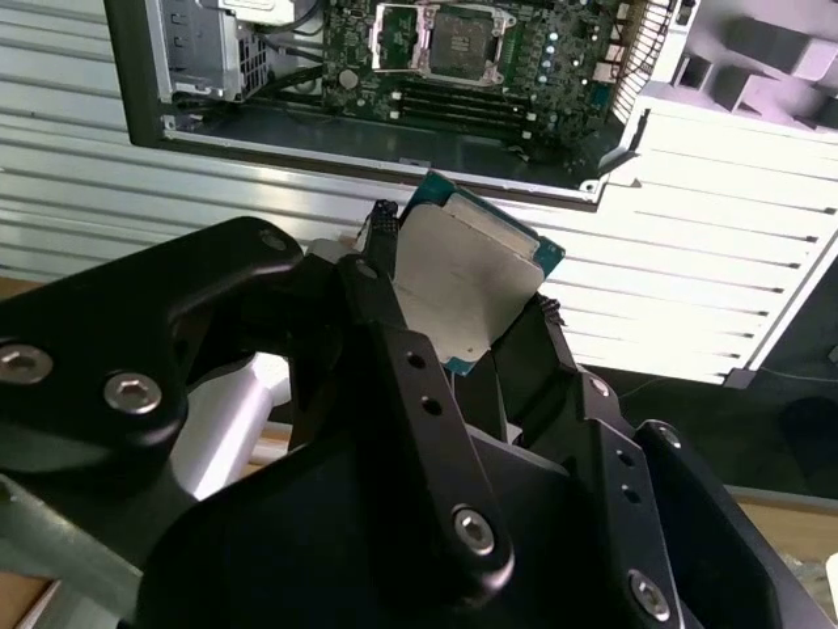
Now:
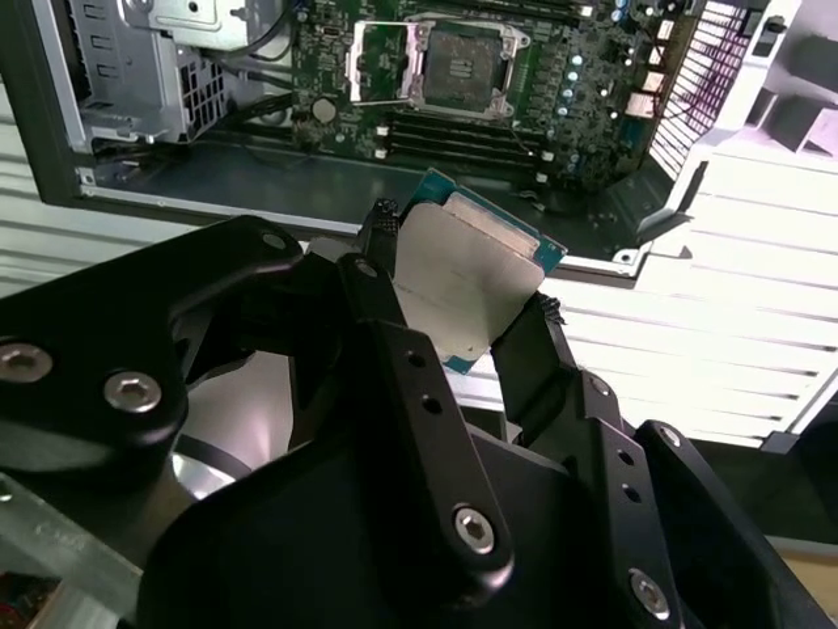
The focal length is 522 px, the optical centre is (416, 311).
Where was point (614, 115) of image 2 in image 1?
[585, 82]
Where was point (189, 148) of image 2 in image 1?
[239, 109]
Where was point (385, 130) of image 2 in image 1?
[398, 95]
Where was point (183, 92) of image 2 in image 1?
[240, 60]
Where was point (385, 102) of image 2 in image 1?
[399, 71]
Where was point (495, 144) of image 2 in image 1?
[488, 107]
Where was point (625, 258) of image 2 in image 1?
[588, 188]
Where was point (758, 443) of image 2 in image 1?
[721, 380]
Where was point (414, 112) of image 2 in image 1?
[422, 80]
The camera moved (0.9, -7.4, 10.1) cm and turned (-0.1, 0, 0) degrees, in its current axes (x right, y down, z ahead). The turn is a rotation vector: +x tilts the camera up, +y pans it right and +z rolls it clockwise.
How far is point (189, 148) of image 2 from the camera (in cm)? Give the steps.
Match in image 1: (239, 109)
Lens distortion: small
With the camera's turn undone = (239, 109) rotated by (0.1, 0, 0) degrees = (239, 108)
Shift in x = 239 - 189 = 50 px
Pixels from centre = 239 - 416 = -177 px
Depth = (focal length * move right - pixels from centre * move ahead) / shift = (522 * 0.9 - (-177) * 10.1) / 50 = (469.8 - (-1787.7)) / 50 = 2257.5 / 50 = 45.1 cm
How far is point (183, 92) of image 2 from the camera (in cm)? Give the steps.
Match in image 1: (240, 60)
Lens distortion: small
With the camera's turn undone = (240, 60) rotated by (0.1, 0, 0) degrees = (240, 59)
Shift in x = 240 - 183 = 57 px
Pixels from centre = 240 - 416 = -176 px
Depth = (focal length * move right - pixels from centre * move ahead) / shift = (522 * 0.9 - (-176) * 10.1) / 57 = (469.8 - (-1777.6)) / 57 = 2247.4 / 57 = 39.4 cm
